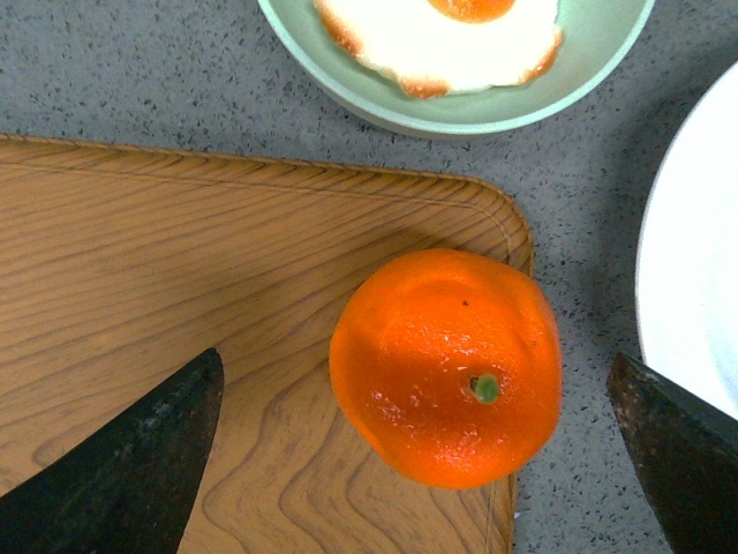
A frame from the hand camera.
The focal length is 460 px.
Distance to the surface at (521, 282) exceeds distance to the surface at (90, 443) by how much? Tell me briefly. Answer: About 6.7cm.
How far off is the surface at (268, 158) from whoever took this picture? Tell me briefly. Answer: The camera is 18.5cm from the surface at (268, 158).
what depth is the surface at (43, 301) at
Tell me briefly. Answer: Somewhere near 16.9cm.
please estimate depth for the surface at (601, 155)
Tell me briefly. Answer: That's 20.4cm.
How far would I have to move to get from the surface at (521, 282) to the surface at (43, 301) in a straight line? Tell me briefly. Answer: Looks like 17.0cm.
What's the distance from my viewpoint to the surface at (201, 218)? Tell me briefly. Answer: About 17.6cm.
